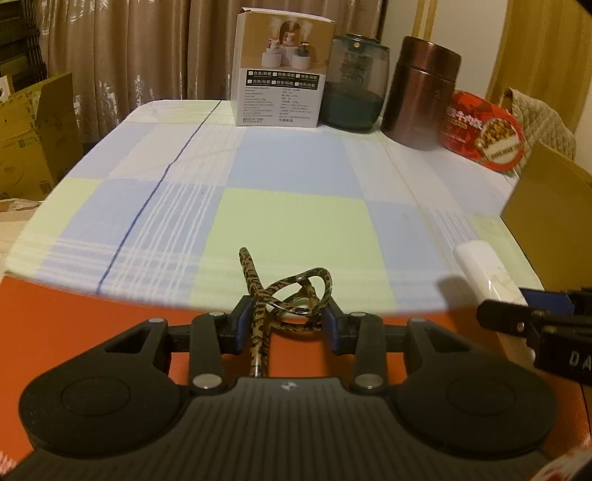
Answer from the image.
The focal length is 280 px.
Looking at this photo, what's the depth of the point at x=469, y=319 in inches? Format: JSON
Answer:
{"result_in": 7.3}
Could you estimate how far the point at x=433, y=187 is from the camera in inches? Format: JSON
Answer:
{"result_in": 13.3}
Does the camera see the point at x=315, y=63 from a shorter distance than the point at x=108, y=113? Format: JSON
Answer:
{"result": true}
